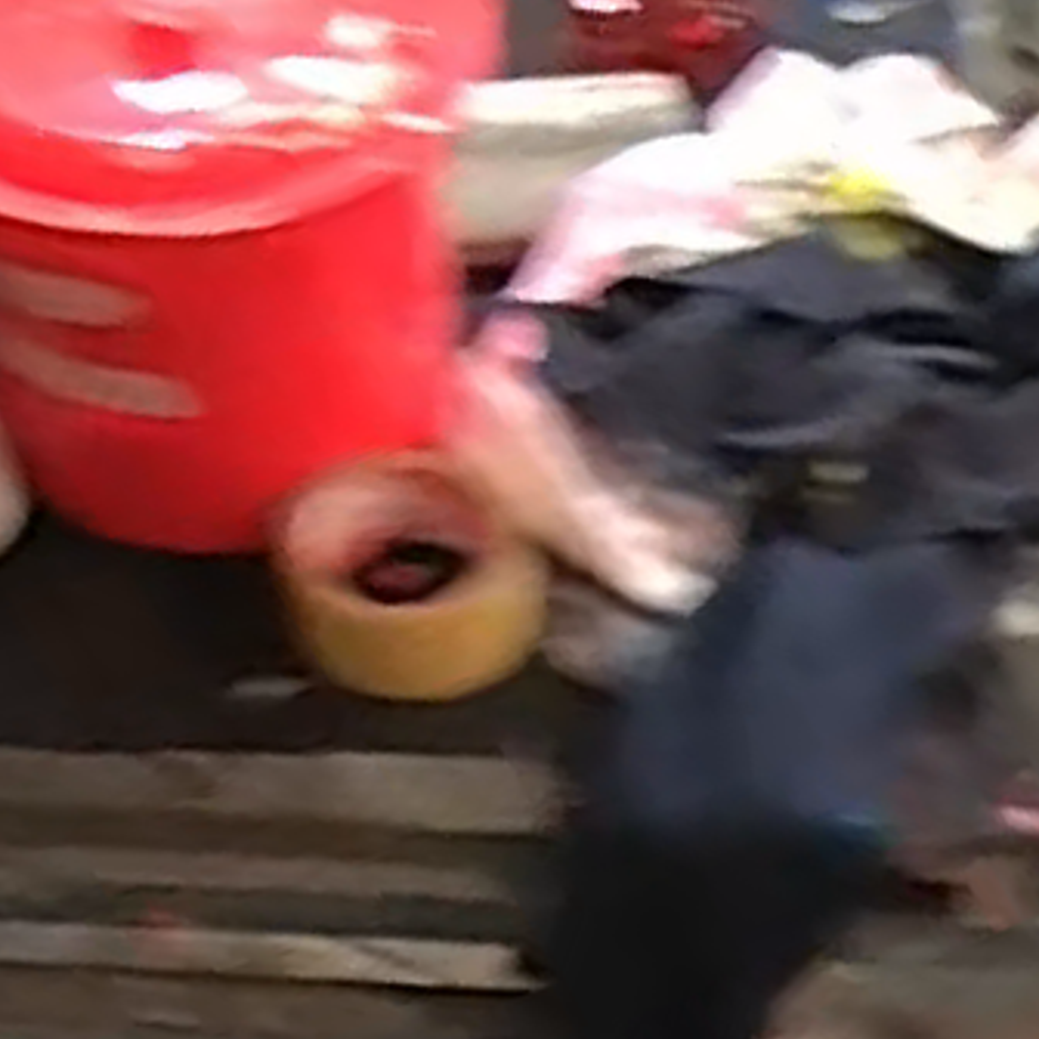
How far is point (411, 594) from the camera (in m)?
0.916
